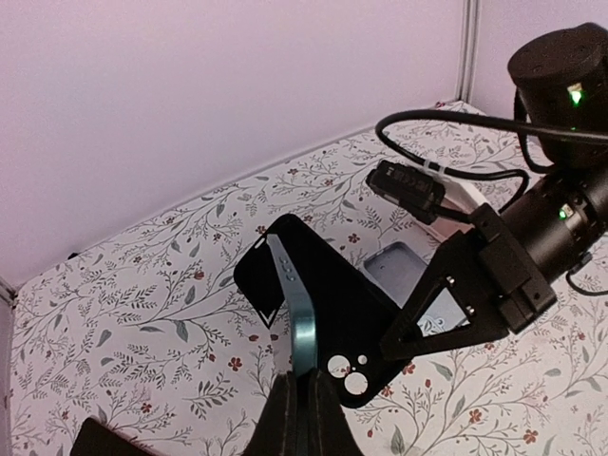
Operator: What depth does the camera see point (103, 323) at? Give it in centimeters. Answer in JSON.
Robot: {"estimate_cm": 40.5}
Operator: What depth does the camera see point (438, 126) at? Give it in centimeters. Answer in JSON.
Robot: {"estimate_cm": 64.3}
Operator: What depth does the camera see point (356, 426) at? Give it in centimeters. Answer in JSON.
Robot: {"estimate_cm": 28.7}
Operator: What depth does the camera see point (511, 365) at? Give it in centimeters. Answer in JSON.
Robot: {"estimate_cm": 29.6}
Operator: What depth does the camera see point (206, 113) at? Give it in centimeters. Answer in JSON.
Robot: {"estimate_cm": 50.8}
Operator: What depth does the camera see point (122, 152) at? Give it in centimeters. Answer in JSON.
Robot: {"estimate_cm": 47.4}
